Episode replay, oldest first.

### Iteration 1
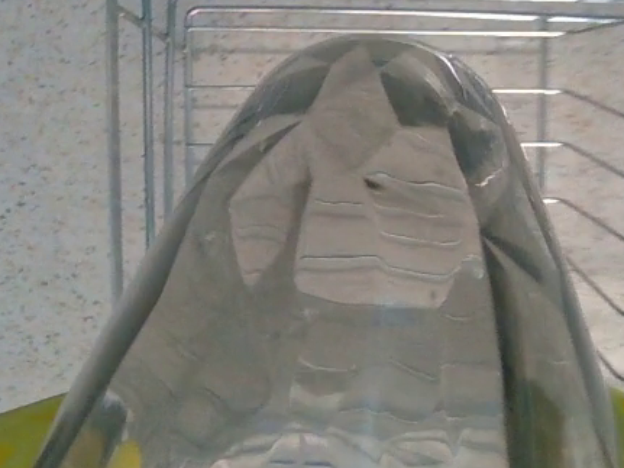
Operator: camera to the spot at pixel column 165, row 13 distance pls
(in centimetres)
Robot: 31.2

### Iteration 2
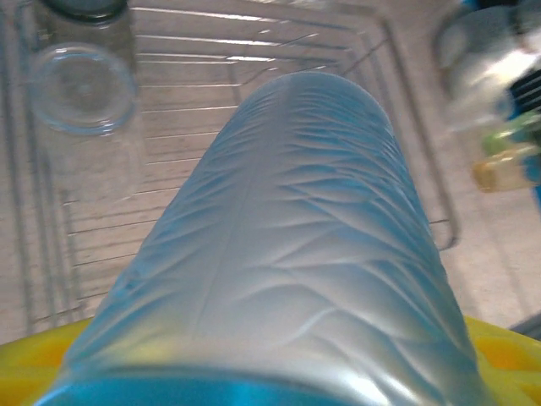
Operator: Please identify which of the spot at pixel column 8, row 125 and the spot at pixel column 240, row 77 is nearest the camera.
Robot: spot at pixel column 8, row 125
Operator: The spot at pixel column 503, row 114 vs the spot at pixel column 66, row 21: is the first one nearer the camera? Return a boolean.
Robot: False
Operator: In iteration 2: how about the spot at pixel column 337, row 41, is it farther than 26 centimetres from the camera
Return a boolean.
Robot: True
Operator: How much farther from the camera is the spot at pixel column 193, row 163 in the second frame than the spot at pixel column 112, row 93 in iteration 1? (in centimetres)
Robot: 6.9
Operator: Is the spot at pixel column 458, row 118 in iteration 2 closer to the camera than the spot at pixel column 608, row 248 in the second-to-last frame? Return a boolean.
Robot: False
